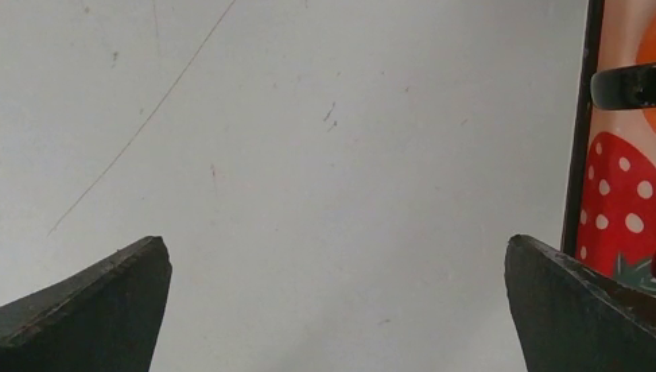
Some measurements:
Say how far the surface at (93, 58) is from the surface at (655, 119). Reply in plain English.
Taking depth into account, the surface at (93, 58) and the surface at (655, 119) are 26.2 cm apart.
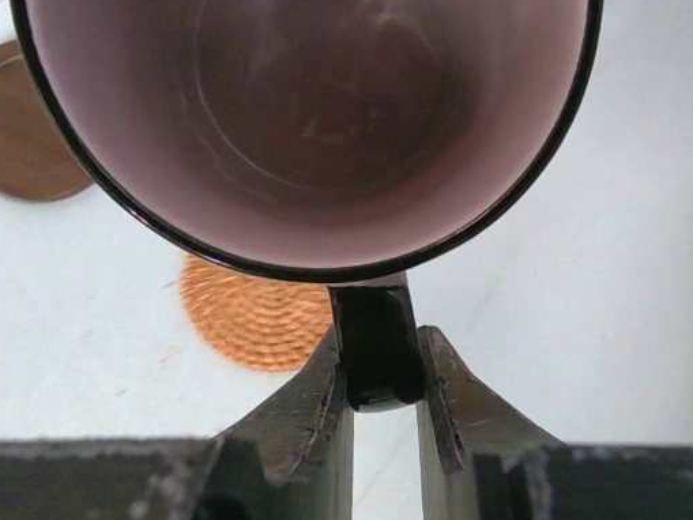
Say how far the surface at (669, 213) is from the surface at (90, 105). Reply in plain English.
Taking depth into account, the surface at (669, 213) and the surface at (90, 105) are 30.4 cm apart.
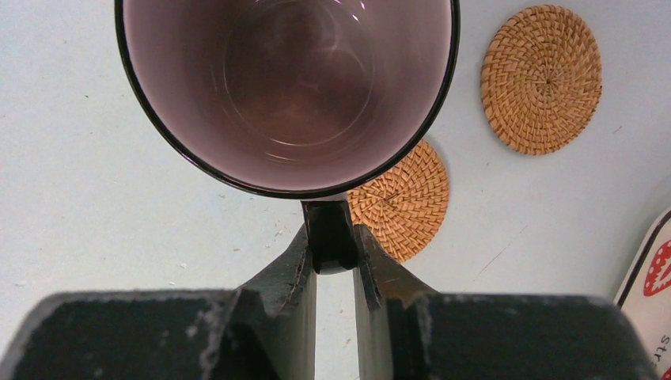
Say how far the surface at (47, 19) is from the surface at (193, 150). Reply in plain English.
Taking depth into account, the surface at (47, 19) and the surface at (193, 150) are 15.9 cm apart.
